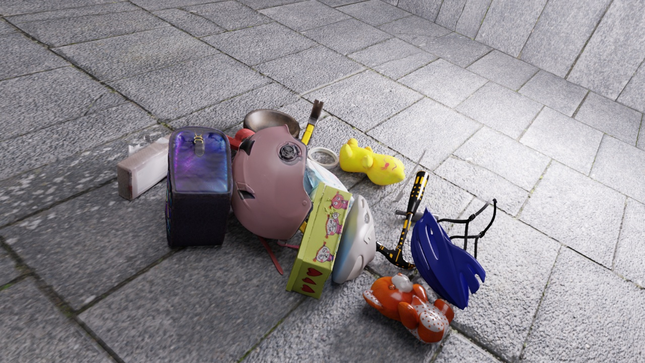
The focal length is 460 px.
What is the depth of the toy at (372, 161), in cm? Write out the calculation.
Edge pixels: (340, 148), (405, 178)
Physical size ≈ 20.1 cm
Size in the image = √((405 - 340)² + (178 - 148)²) = 72 px
Depth = focal length · physical size / size in the image = 460 · 20.1 / 72 = 128.4 cm
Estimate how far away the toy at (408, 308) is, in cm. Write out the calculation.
Edge pixels: (374, 281), (447, 331)
Physical size ≈ 17.8 cm
Size in the image = √((447 - 374)² + (331 - 281)²) = 88 px
Depth = focal length · physical size / size in the image = 460 · 17.8 / 88 = 93.0 cm
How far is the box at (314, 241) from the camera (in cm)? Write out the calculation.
Edge pixels: (337, 188), (305, 295)
Physical size ≈ 23.6 cm
Size in the image = √((337 - 305)² + (295 - 188)²) = 112 px
Depth = focal length · physical size / size in the image = 460 · 23.6 / 112 = 96.9 cm
